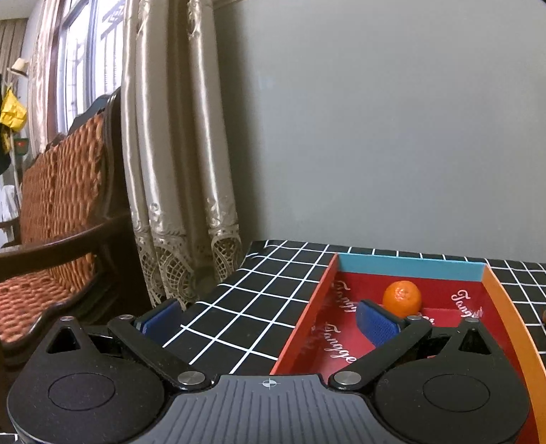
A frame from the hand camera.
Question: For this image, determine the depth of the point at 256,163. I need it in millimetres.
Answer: 528 millimetres.

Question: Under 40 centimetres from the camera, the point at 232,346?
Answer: Yes.

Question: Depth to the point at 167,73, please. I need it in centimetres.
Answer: 42.2 centimetres.

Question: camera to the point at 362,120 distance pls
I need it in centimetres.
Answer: 40.6 centimetres.

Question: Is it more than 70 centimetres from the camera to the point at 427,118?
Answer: No.

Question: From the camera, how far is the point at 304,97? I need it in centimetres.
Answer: 44.2 centimetres.

